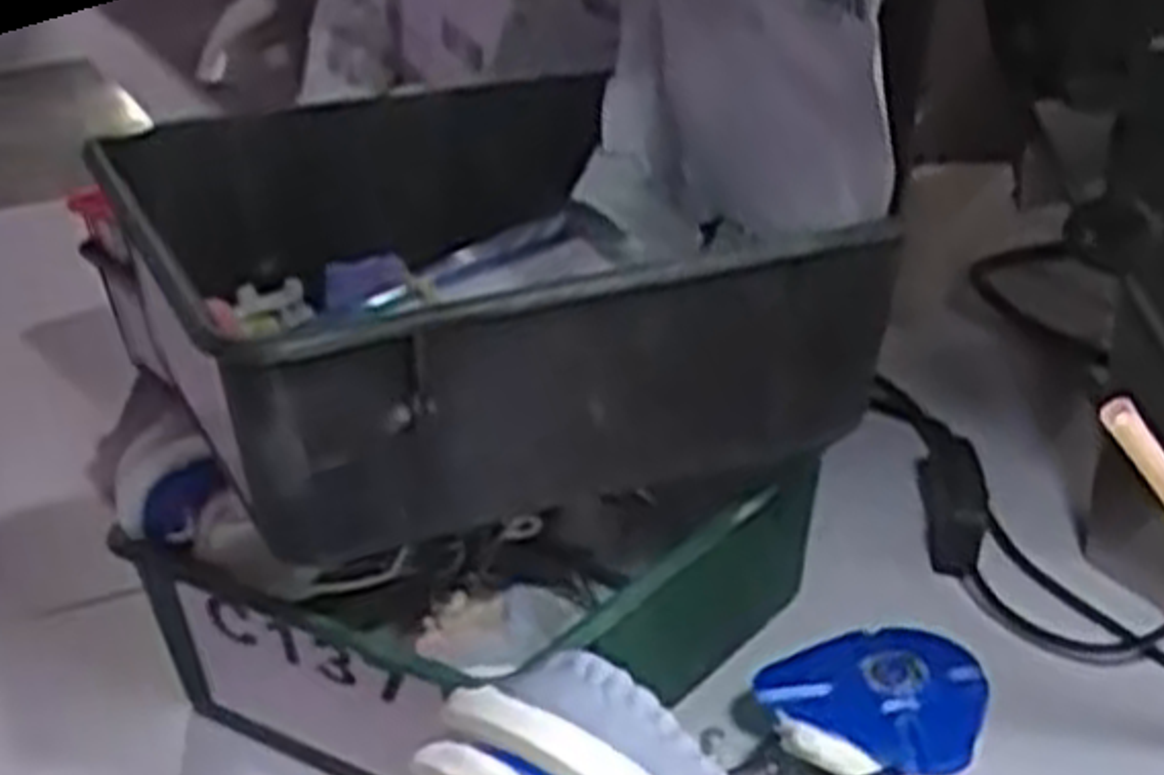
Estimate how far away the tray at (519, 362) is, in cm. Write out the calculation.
Edge pixels: (121, 337), (901, 240)
Real size ≈ 21.2 cm
Size in pixels = √((901 - 121)² + (337 - 240)²) = 786 px
Focal length ≈ 1600 px
Depth = focal length × real size / size in pixels = 1600 × 21.2 / 786 = 43.2 cm
